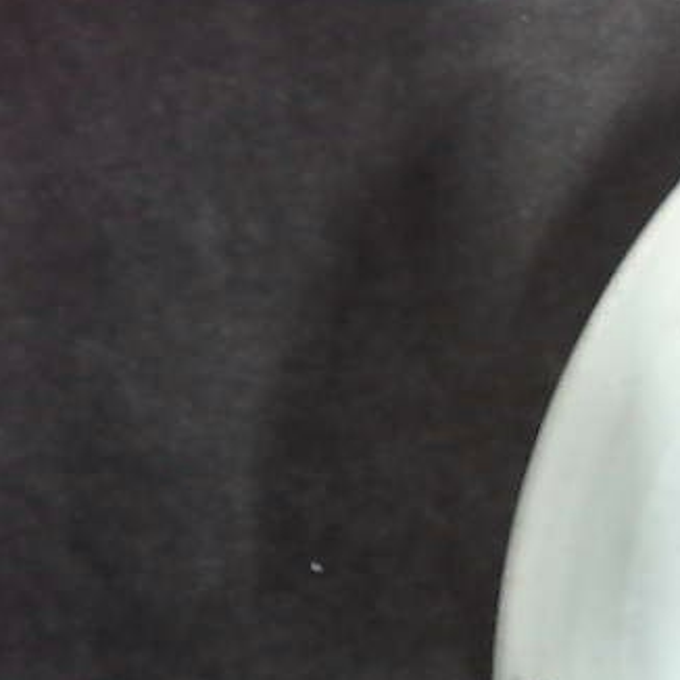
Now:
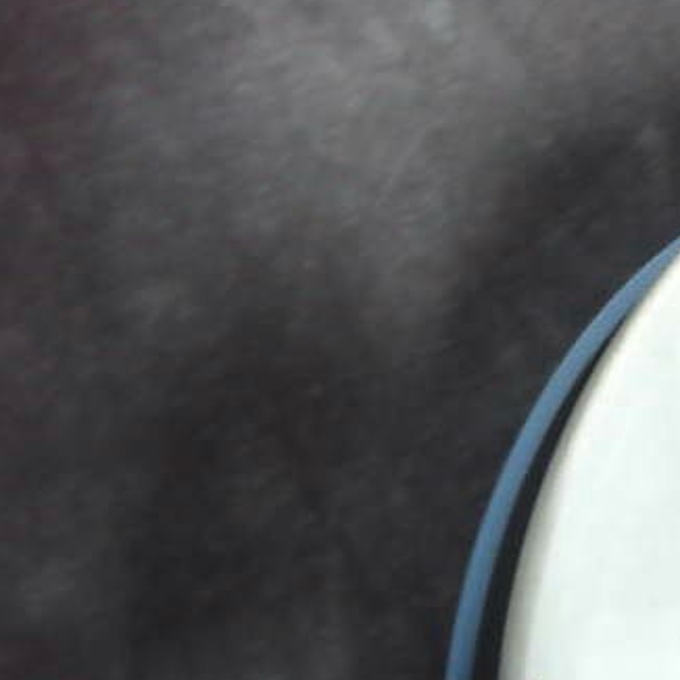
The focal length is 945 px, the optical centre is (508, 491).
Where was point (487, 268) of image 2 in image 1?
out of view
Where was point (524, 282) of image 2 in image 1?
out of view
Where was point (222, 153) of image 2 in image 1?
out of view
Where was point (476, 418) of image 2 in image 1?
out of view
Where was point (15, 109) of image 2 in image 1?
out of view
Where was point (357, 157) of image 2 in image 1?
out of view
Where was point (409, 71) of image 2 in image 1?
out of view
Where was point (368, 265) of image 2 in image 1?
out of view
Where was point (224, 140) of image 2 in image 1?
out of view
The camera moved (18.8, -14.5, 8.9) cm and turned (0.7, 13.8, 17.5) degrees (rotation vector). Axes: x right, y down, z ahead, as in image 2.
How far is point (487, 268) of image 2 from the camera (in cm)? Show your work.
Match in image 1: out of view, so can't triangulate
Depth by eye ~ 16.5 cm
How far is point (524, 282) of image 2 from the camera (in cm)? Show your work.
Match in image 1: out of view, so can't triangulate
Depth by eye ~ 16.8 cm
